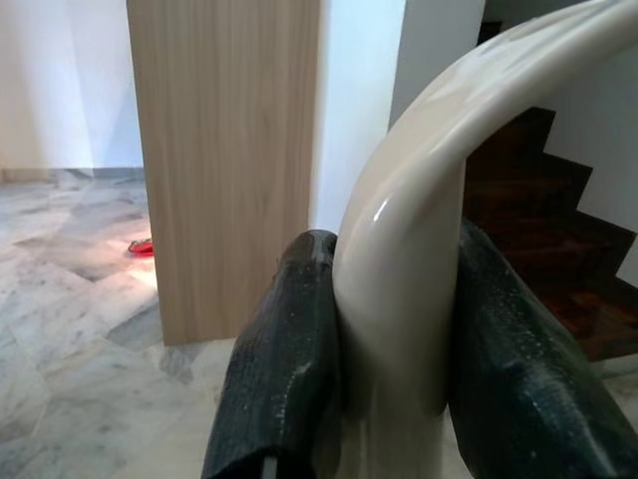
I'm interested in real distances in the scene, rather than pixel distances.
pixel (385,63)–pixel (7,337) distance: 137.2 centimeters
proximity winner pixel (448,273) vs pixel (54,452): pixel (448,273)
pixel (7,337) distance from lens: 125.4 centimeters
